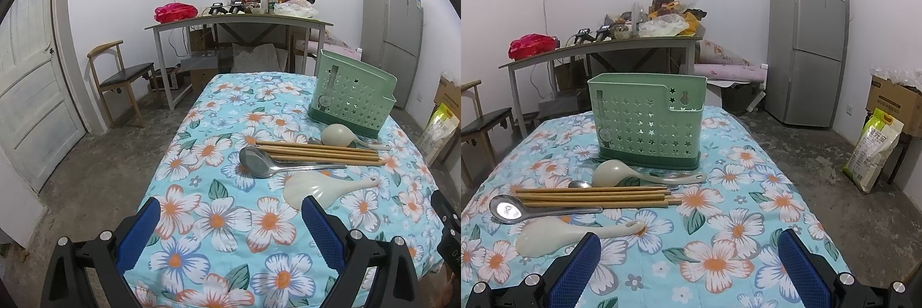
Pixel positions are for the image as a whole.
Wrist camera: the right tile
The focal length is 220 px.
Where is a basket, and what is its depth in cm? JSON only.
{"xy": [647, 123], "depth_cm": 31.2}
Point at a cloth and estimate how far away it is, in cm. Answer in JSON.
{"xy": [726, 209], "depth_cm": 27.5}
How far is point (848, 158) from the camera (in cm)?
145.7
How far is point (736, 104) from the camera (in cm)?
205.9
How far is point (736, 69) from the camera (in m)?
1.854
